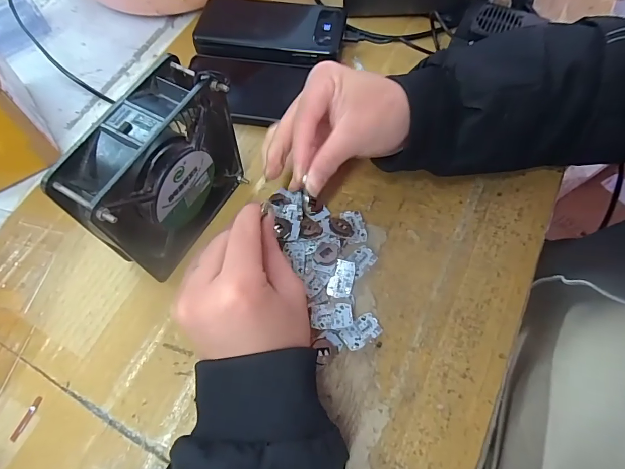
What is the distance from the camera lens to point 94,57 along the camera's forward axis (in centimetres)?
38.9

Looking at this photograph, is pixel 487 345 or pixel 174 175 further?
pixel 487 345

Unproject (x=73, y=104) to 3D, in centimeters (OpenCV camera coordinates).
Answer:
(-25.3, -13.8, 36.1)

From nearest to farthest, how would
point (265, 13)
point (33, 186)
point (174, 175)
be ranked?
point (174, 175) < point (33, 186) < point (265, 13)

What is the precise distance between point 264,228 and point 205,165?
0.065 m

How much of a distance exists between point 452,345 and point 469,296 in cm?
4.1

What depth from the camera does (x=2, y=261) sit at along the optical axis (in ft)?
0.916

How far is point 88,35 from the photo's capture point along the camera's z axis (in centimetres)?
40.6

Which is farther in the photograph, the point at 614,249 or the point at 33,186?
the point at 33,186

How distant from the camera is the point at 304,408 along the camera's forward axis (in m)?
0.199

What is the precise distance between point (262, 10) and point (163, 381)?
1.227 feet

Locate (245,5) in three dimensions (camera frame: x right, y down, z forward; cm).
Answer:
(-7.3, -24.5, 38.5)

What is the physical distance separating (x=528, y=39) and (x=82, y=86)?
42.0 centimetres

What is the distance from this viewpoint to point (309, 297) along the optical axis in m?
0.271

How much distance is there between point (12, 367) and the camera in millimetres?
248

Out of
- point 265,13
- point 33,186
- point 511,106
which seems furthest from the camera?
point 265,13

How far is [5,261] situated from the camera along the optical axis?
0.916 ft

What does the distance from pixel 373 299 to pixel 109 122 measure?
216 mm

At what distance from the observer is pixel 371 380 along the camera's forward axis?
0.857ft

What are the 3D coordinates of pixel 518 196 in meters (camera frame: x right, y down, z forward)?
(0.174, -0.032, 0.331)

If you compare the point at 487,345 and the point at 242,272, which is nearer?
the point at 242,272

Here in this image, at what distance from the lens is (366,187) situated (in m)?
0.328
